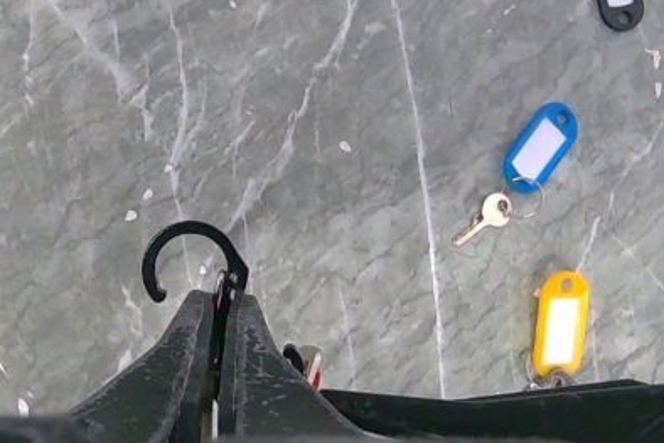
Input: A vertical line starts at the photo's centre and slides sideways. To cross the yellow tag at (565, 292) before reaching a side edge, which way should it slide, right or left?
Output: right
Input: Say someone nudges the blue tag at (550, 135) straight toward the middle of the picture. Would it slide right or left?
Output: left
